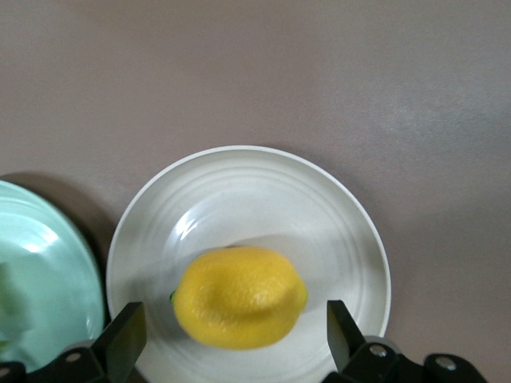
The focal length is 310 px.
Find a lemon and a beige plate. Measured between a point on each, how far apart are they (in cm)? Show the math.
Lemon: pixel (239, 297), depth ~ 17.2 cm
Beige plate: pixel (319, 200), depth ~ 21.1 cm
Gap in the image plane ~ 7.4 cm
Depth gap = 21.1 - 17.2 = 3.9 cm
Distance = sqrt(gap in the image plane**2 + depth gap**2) = sqrt(7.4**2 + 3.9**2) = 8.4 cm
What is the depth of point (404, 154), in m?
0.217
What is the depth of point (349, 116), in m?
0.220
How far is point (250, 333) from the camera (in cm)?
17.3
